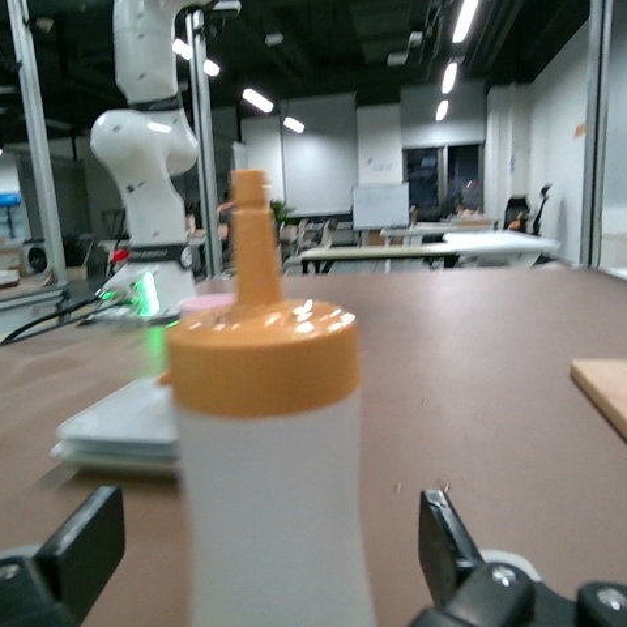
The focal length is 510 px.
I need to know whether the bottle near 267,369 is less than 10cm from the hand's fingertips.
yes
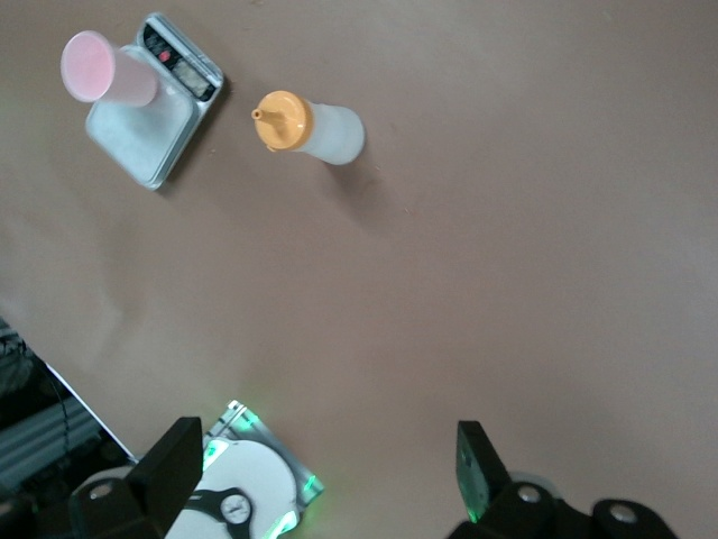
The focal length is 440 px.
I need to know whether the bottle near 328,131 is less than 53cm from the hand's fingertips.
yes
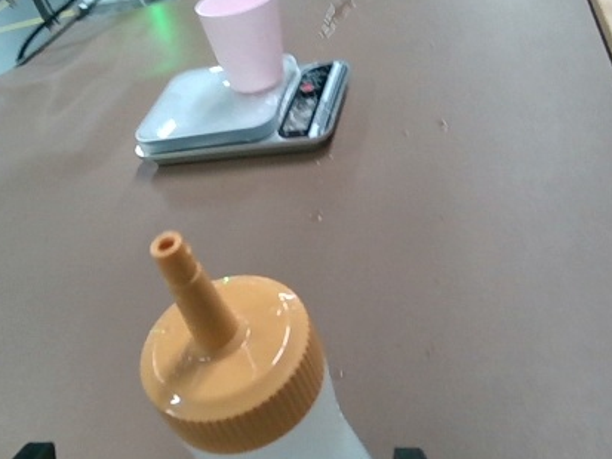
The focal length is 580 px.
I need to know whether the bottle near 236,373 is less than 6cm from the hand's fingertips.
yes
